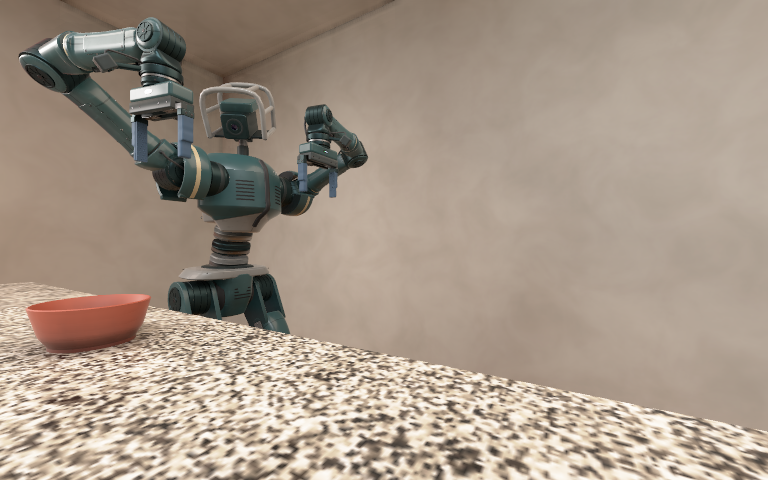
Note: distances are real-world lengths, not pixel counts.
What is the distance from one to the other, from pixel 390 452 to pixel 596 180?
7.092ft

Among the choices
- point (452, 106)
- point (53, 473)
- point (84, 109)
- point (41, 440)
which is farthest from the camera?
point (452, 106)

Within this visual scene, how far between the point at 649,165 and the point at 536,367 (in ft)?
4.467

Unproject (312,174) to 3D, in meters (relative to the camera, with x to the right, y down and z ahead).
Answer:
(-0.279, -0.255, 1.223)

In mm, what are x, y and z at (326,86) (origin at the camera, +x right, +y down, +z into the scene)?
(-540, -1441, 2945)

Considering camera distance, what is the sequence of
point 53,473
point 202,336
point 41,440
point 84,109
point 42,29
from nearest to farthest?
point 53,473 → point 41,440 → point 202,336 → point 84,109 → point 42,29

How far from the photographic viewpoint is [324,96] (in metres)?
2.957

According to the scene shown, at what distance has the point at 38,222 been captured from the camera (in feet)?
8.048

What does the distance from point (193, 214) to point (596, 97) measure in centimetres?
377.4

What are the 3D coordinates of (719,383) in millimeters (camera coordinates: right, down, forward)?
(1710, 731, 1599)

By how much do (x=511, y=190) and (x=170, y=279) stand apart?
132.60 inches

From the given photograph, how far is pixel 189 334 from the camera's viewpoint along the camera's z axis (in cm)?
42.3

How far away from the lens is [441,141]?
236.5 cm

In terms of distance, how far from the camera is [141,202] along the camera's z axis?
3.046 meters

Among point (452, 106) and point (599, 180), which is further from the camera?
point (452, 106)

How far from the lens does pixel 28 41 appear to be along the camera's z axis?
2.415m

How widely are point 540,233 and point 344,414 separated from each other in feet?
6.826

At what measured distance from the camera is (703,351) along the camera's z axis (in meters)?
1.630

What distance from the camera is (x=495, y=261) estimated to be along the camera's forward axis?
2.160 meters

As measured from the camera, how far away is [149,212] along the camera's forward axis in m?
3.103

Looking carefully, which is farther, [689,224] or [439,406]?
[689,224]

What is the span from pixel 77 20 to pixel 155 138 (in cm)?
314.4

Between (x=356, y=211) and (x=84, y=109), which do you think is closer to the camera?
(x=84, y=109)
